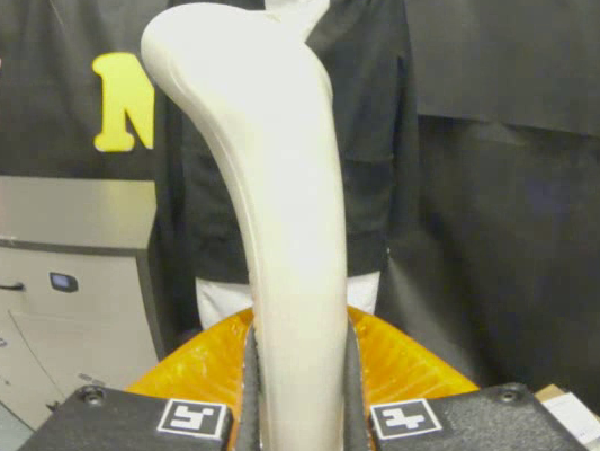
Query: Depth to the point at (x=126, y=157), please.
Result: 757 mm
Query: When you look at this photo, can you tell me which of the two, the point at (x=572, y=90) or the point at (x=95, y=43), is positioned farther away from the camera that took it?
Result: the point at (x=95, y=43)
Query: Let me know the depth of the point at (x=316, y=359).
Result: 104 mm
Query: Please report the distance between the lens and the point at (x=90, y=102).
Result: 678 mm
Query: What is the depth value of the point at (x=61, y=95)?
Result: 646 mm
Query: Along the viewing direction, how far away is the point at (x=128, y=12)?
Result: 618 mm
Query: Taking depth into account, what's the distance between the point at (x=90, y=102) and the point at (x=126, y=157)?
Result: 173 mm
